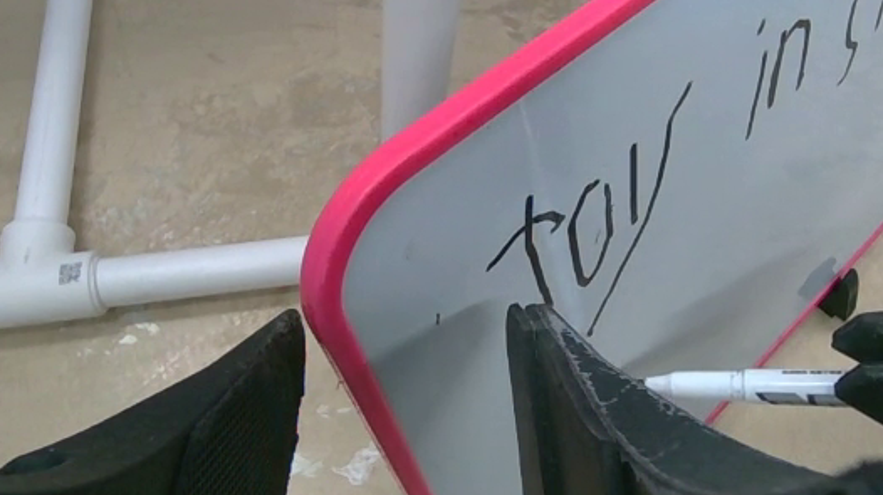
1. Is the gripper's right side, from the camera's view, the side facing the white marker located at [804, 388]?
Yes
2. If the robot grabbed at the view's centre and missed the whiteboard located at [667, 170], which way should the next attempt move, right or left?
Right
